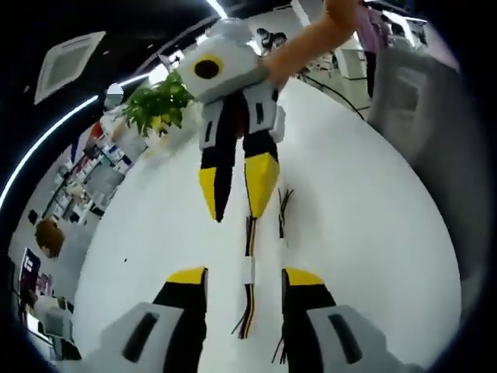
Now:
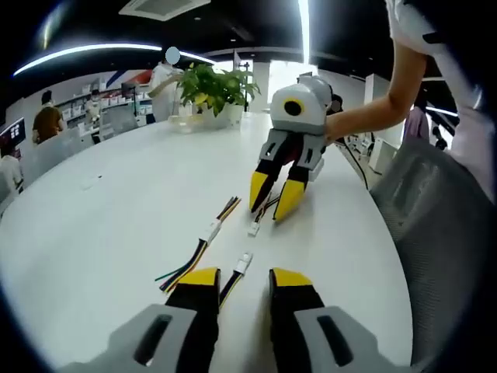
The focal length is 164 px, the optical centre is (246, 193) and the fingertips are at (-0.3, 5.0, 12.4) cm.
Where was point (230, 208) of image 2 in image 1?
[251, 235]
